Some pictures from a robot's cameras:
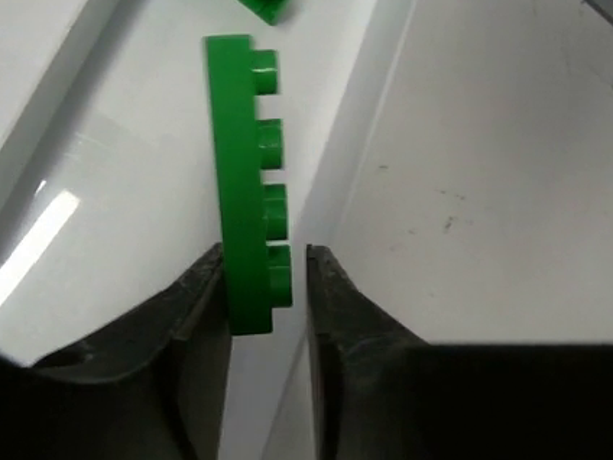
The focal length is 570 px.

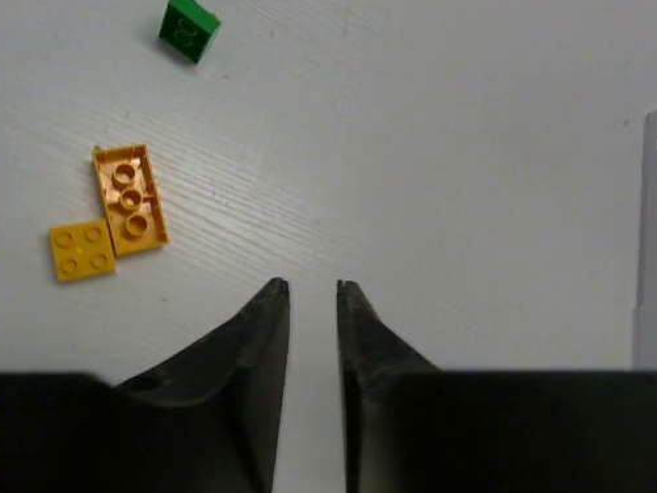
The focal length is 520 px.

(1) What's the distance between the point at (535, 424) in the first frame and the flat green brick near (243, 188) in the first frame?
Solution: roughly 9.0 centimetres
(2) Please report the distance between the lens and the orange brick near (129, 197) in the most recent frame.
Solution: roughly 31.7 centimetres
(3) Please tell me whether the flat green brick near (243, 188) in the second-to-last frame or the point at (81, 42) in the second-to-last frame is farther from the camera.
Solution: the point at (81, 42) in the second-to-last frame
